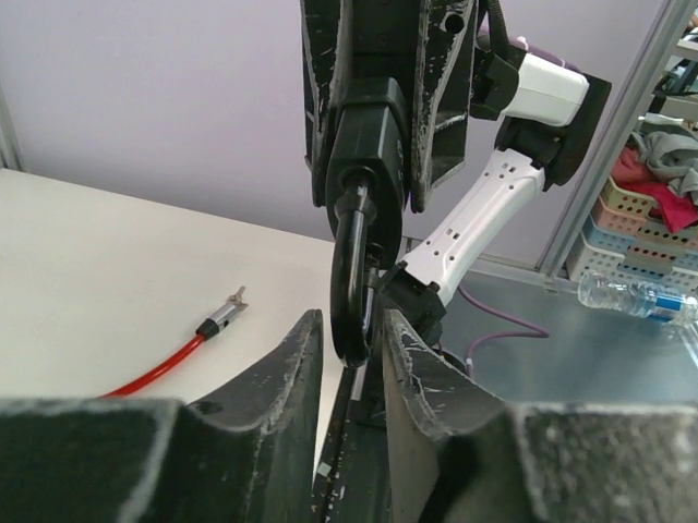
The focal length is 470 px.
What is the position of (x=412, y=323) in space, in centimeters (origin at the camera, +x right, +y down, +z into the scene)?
(6.8, 6.5, 49.7)

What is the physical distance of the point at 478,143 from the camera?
0.728 meters

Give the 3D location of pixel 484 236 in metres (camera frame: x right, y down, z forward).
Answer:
(0.152, -0.027, 0.522)

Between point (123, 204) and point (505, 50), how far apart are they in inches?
28.12

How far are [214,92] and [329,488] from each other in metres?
0.617

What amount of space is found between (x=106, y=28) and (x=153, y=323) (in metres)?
0.477

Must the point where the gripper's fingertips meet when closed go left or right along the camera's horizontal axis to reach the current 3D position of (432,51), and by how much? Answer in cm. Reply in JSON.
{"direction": "right", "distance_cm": 3.1}

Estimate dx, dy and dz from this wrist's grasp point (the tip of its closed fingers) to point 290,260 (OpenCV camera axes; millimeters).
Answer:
(-95, -19, 615)

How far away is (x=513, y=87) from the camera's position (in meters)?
0.334

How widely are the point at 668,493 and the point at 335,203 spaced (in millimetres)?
128

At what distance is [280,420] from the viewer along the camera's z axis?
72 mm

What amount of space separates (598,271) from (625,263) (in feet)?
0.142

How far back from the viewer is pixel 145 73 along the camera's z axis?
76.7 cm

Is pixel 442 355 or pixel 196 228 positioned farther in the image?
pixel 196 228

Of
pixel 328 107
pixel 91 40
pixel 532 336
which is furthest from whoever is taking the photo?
pixel 91 40

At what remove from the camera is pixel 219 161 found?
0.836 meters

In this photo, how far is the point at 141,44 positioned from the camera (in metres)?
0.741

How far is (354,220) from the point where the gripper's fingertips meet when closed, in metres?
0.034

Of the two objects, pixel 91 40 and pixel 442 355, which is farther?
pixel 91 40

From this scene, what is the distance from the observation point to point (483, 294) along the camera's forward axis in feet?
2.508

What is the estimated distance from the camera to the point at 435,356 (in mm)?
102

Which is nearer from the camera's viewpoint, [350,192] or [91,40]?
[350,192]

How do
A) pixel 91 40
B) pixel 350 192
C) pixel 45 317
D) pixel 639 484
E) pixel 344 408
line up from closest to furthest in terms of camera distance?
pixel 639 484
pixel 350 192
pixel 344 408
pixel 45 317
pixel 91 40

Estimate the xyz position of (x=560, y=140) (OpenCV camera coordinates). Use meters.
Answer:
(0.232, -0.134, 0.509)

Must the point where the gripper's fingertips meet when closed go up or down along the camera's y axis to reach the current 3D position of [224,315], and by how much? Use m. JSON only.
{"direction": "down", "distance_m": 0.053}

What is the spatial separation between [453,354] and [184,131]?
0.579m

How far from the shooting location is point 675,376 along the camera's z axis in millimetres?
671
